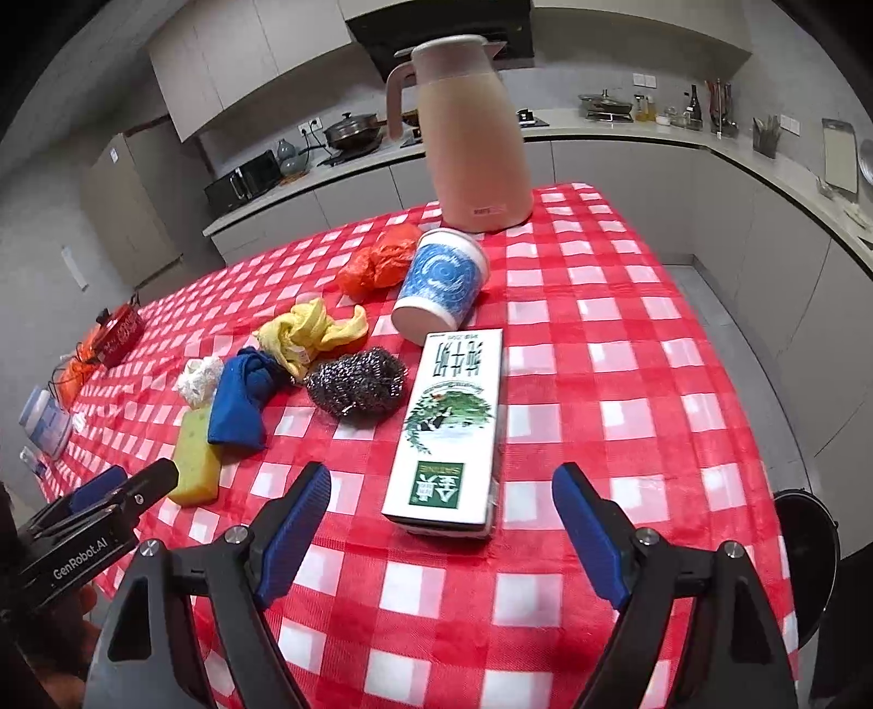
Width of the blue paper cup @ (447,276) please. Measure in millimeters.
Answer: 57 mm
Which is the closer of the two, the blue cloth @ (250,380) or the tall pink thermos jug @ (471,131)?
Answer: The blue cloth
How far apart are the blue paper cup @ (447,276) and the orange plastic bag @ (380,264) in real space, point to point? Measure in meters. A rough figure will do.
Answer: 0.11 m
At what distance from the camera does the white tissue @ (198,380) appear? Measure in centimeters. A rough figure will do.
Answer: 27 cm
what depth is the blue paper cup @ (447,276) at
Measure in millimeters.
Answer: 251 mm
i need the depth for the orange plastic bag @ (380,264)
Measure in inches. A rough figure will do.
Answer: 13 in
